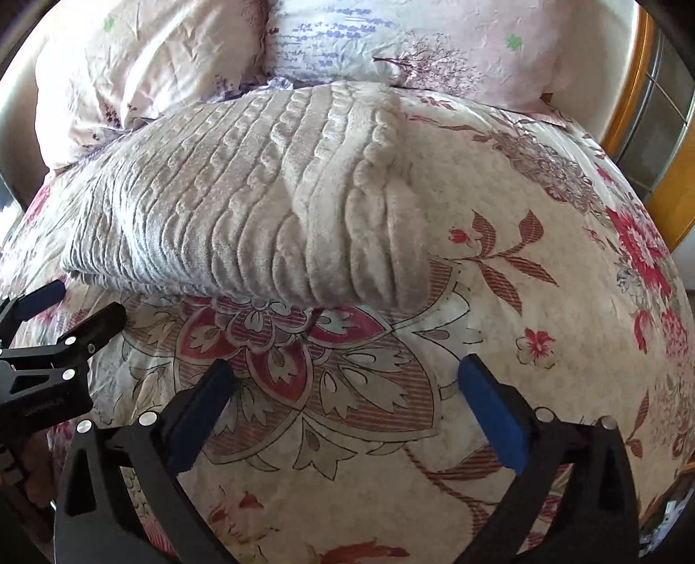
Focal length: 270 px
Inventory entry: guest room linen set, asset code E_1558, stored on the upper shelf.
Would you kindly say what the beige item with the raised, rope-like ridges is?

It is a soft, cable-textured piece of fabric, possibly a folded blanket or a cushion.

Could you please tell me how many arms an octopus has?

An octopus has eight arms.

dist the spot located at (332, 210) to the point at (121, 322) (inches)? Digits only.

5.2

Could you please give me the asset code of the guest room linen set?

E_1558

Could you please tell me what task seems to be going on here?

Tidying or arranging bedding

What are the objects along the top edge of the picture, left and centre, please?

Pillows with printed covers

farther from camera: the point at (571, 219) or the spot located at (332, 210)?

point at (571, 219)

